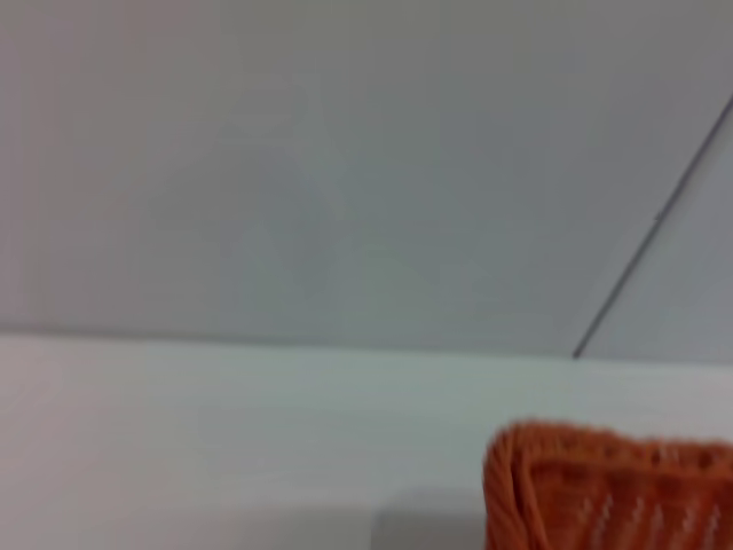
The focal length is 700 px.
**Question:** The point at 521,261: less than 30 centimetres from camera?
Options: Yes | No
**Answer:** No

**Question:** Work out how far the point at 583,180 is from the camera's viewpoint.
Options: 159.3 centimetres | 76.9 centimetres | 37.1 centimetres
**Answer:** 37.1 centimetres

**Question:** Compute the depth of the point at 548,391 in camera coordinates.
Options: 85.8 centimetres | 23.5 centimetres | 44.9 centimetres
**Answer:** 44.9 centimetres

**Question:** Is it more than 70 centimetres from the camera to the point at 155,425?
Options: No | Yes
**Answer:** No

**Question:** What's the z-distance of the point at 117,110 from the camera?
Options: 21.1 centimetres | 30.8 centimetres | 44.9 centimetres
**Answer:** 30.8 centimetres

